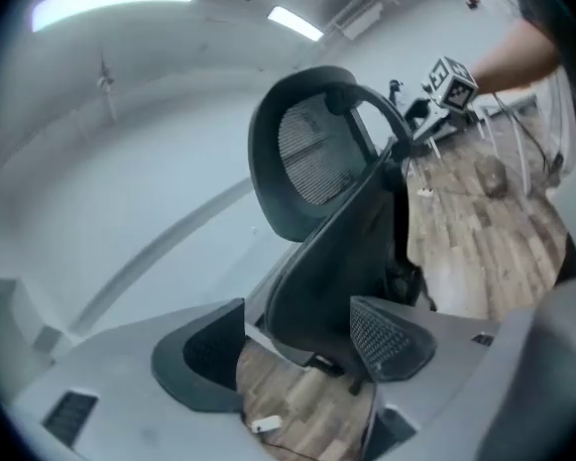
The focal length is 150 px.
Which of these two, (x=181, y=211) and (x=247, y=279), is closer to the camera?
(x=181, y=211)

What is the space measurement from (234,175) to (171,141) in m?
0.807

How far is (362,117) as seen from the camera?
263.0 cm

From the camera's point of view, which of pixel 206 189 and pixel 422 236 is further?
pixel 206 189

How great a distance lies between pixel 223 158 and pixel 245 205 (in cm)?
61.7

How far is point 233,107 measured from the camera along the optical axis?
1829 millimetres

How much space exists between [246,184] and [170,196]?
882 mm

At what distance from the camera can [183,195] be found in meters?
1.324

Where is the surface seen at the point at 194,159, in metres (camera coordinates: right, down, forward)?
(-1.024, -0.754, 1.427)

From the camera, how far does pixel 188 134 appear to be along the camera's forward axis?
4.642 ft

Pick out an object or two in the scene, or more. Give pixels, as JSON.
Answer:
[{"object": "chair", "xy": [327, 259]}]

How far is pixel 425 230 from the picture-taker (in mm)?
1078

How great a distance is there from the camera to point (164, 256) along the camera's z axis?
1.224 metres

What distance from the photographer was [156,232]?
1.135m

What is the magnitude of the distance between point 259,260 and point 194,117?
1.970m

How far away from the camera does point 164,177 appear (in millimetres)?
1230

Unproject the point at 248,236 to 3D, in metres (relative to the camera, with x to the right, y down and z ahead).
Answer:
(-0.453, 0.071, 1.734)

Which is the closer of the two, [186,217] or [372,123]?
[186,217]
